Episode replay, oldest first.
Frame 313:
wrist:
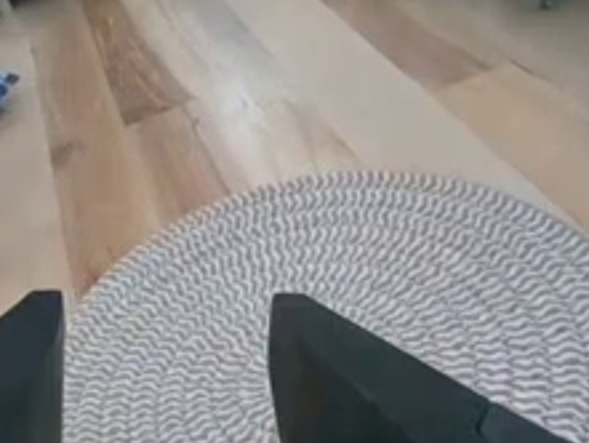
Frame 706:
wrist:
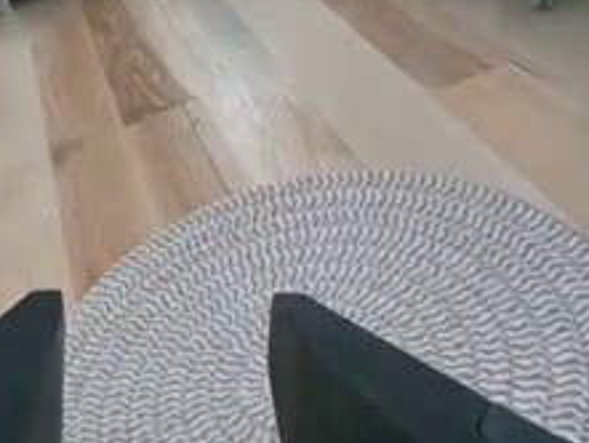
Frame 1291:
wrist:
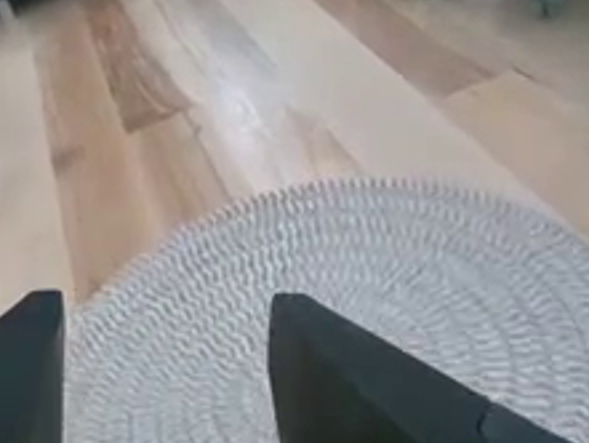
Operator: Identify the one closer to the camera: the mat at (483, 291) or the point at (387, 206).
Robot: In the comparison between the mat at (483, 291) and the point at (387, 206), the closer to the camera is the mat at (483, 291).
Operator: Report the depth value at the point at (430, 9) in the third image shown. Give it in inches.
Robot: The depth of the point at (430, 9) in the third image shown is 19.0 in.
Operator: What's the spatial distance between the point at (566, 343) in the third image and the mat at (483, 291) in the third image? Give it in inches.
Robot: In the real scene, the point at (566, 343) in the third image and the mat at (483, 291) in the third image are separated by 1.3 in, point to point.
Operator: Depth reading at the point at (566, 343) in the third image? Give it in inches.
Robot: From the lens, the point at (566, 343) in the third image is about 10.8 in away.
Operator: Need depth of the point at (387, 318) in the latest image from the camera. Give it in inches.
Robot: By my estimate, the point at (387, 318) in the latest image is 11.7 in from the camera.
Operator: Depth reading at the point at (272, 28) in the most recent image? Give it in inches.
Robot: The camera's distance to the point at (272, 28) in the most recent image comes out to 20.4 in.
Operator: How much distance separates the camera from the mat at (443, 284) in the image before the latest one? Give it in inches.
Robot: Along the camera's viewing axis, the mat at (443, 284) in the image before the latest one is 11.8 in out.
